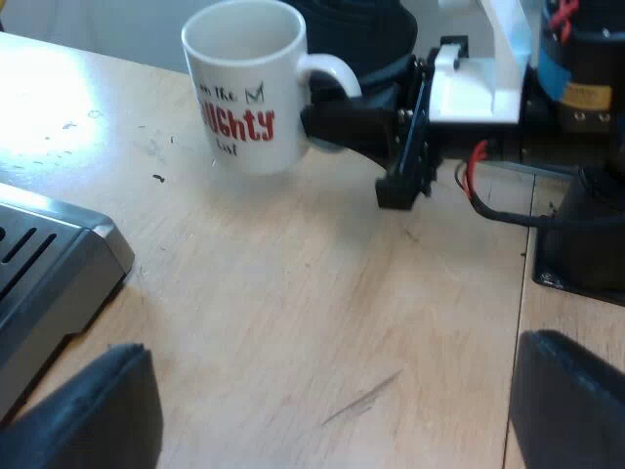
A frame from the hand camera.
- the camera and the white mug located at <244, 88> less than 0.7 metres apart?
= Yep.
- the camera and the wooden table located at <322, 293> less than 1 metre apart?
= Yep.
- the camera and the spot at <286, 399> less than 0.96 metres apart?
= Yep.
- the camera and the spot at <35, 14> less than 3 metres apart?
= Yep.
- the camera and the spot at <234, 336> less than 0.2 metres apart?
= Nope.
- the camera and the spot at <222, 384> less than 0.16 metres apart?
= Nope.
